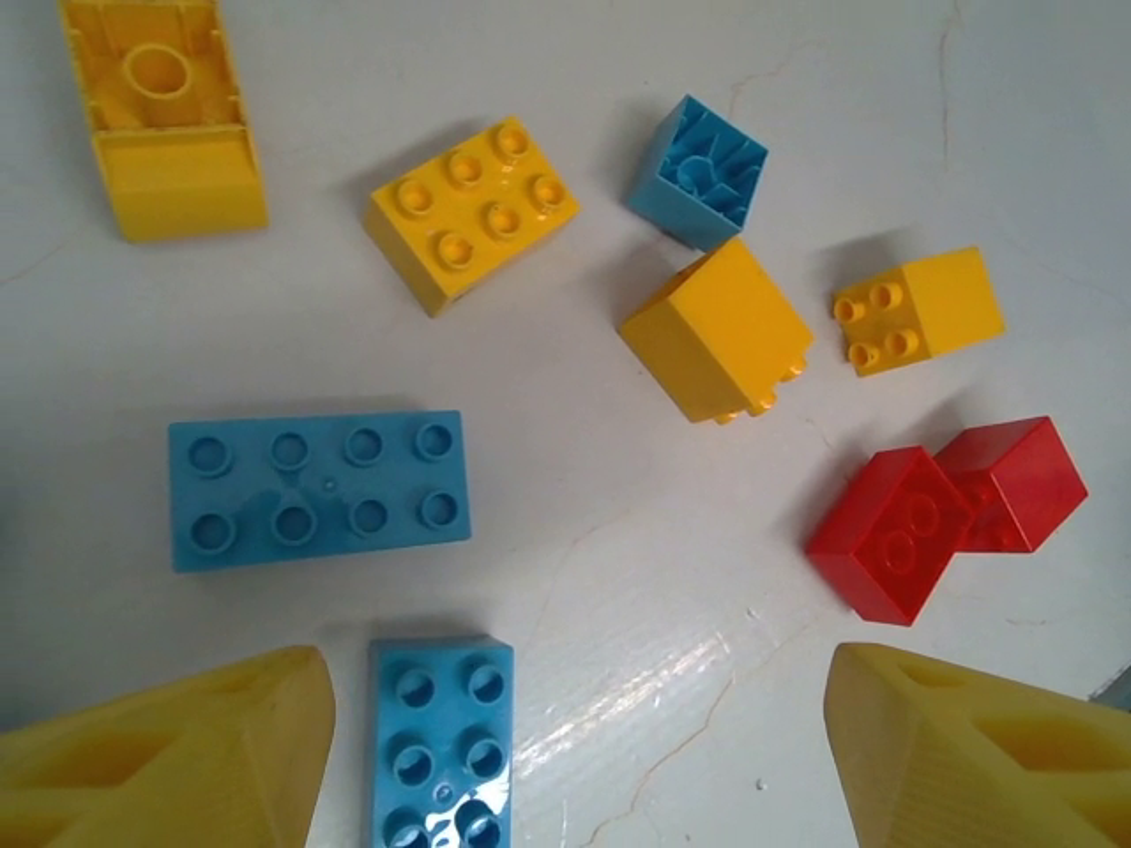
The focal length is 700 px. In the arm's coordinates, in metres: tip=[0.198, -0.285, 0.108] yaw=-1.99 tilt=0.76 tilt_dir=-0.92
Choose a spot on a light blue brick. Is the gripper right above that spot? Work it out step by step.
Light blue brick: at (439, 742)
Where the gripper would land: (437, 631)
Gap right in the picture ≈ -0.001 m
Gap up in the picture ≈ -0.023 m
Picture right, in the arm's axes = (cos(yaw), sin(yaw)) = (cos(-1.99), sin(-1.99)) = (-0.407, -0.913)
Picture up, in the arm's axes = (-sin(yaw), cos(yaw)) = (0.913, -0.407)
Move = gap right × picture right + gap up × picture up = -0.001 × (-0.407, -0.913) + (-0.023) × (0.913, -0.407) = (-0.021, 0.010) m
New position = tip + move = (0.198, -0.285) + (-0.021, 0.010) = (0.177, -0.275) m
Distance to move = √((-0.021)² + 0.010²) = 0.023 m
Lined up (within 0.02 m)? 0.023 ≥ 0.02, so no
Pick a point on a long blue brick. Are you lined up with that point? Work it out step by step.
Long blue brick: at (318, 490)
Where the gripper would land: (437, 631)
Gap right in the picture ≈ -0.030 m
Gap up in the picture ≈ 0.033 m
Picture right, in the arm's axes = (cos(yaw), sin(yaw)) = (cos(-1.99), sin(-1.99)) = (-0.407, -0.913)
Picture up, in the arm's axes = (-sin(yaw), cos(yaw)) = (0.913, -0.407)
Move = gap right × picture right + gap up × picture up = -0.030 × (-0.407, -0.913) + 0.033 × (0.913, -0.407) = (0.042, 0.014) m
New position = tip + move = (0.198, -0.285) + (0.042, 0.014) = (0.240, -0.271) m
Distance to move = √(0.042² + 0.014²) = 0.044 m
Lined up (within 0.02 m)? 0.044 ≥ 0.02, so no
